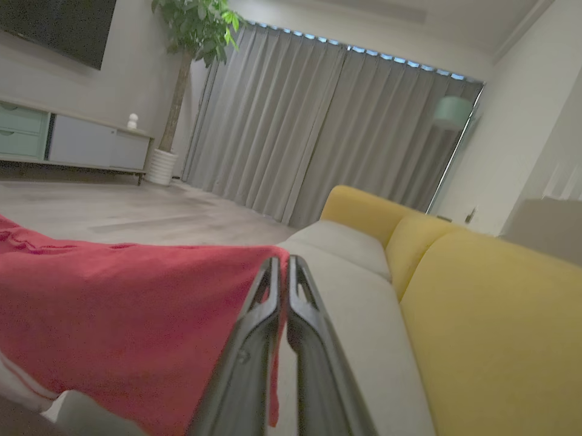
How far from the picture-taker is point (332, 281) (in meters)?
0.944

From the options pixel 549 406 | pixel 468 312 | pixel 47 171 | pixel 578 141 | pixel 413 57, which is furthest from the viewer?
pixel 413 57

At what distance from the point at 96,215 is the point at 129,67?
1644 millimetres

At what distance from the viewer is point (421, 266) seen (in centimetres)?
123.6

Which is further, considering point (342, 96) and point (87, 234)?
point (342, 96)

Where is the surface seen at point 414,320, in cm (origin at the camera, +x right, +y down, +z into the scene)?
(41.7, 34.6, 99.2)

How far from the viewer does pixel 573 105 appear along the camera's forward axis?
50.48 inches

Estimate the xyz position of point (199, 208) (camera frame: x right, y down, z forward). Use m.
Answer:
(-0.878, -0.094, 2.849)

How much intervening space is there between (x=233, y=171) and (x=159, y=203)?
1363 mm

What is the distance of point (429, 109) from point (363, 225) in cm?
156.3

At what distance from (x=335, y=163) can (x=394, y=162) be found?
0.625 m

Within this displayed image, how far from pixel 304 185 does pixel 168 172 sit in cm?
150.3

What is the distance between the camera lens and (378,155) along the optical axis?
10.830ft

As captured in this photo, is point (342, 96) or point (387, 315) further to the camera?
point (342, 96)

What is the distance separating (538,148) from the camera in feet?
4.468

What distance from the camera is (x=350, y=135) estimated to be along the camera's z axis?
3.367 meters

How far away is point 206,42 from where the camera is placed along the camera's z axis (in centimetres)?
294.4

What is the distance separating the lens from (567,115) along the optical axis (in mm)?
1290

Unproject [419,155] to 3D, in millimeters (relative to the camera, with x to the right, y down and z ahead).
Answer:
(1329, -646, 3201)

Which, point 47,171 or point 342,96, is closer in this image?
point 47,171

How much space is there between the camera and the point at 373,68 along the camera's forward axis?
328.7cm

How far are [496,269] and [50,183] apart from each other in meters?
2.531

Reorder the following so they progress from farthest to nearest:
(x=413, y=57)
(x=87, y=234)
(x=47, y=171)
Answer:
(x=413, y=57) → (x=47, y=171) → (x=87, y=234)
